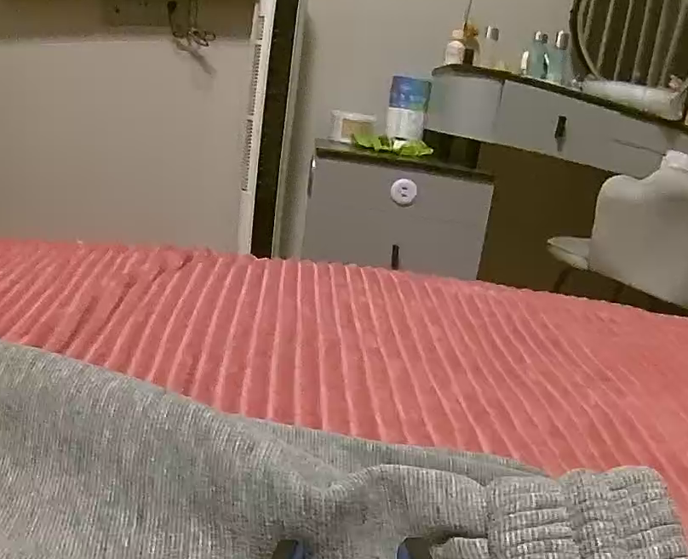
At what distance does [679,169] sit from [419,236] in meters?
0.574

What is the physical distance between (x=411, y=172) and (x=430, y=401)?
1.087 metres

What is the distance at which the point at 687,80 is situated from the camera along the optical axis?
1.586m

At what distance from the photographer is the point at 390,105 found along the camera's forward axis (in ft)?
5.265

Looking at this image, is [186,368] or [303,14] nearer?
[186,368]

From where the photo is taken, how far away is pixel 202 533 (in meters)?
0.143

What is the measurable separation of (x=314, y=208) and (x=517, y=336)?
0.980 metres

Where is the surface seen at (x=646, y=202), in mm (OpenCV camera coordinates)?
(594, -177, 1167)

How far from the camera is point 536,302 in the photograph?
1.659ft

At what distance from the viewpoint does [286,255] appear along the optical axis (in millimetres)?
1536

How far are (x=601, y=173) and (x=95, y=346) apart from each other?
1.311 metres

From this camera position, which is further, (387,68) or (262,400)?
(387,68)

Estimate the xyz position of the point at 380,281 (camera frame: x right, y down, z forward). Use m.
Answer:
(0.028, 0.001, 0.500)

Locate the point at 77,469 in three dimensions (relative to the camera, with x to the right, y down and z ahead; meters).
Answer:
(-0.070, 0.047, 0.150)

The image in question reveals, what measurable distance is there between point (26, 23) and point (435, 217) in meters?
1.277

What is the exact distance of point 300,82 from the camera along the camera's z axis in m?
1.602

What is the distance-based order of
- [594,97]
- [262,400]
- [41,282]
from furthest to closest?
1. [594,97]
2. [41,282]
3. [262,400]

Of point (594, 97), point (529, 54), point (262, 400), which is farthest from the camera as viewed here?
point (529, 54)

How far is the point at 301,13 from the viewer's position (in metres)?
1.427

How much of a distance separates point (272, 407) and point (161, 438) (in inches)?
5.15

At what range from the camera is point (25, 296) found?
15.37 inches

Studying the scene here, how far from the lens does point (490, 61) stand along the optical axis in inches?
62.40

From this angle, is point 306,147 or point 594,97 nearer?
point 594,97
